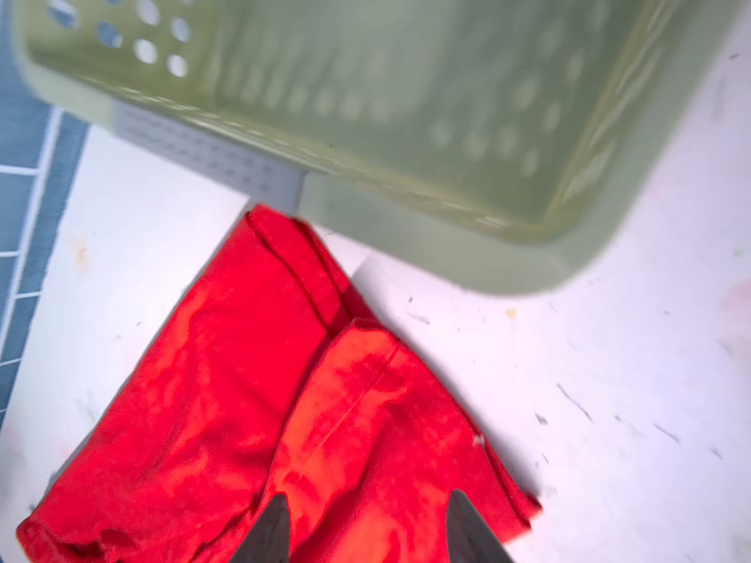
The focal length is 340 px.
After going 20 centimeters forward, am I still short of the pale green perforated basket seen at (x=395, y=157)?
no
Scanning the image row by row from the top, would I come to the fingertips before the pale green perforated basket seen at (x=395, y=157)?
no
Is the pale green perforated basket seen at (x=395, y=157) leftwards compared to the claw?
no
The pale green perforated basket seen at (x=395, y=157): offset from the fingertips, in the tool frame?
right by 1.5 centimeters; up by 7.7 centimeters; forward by 10.4 centimeters
